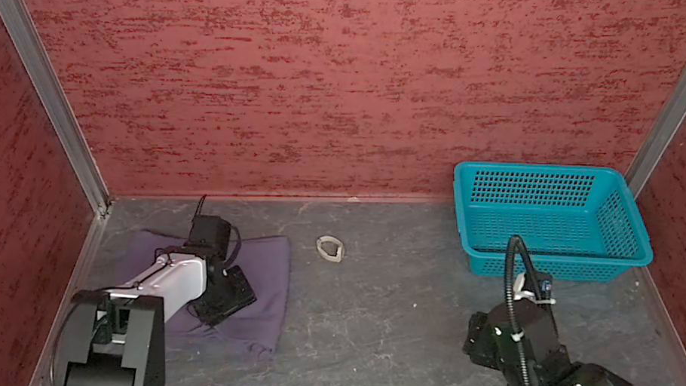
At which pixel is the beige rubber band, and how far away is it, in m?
(337, 258), 1.117 m
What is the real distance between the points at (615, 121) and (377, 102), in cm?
49.4
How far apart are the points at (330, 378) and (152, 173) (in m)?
0.623
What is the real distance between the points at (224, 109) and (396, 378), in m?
0.610
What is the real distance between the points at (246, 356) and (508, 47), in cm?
72.9
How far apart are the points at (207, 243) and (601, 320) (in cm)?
74.9
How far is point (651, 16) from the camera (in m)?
0.944
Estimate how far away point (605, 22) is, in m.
0.946
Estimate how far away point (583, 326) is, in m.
1.044
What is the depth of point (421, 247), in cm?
115.8
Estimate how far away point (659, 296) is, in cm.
114.3
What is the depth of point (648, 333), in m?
1.032
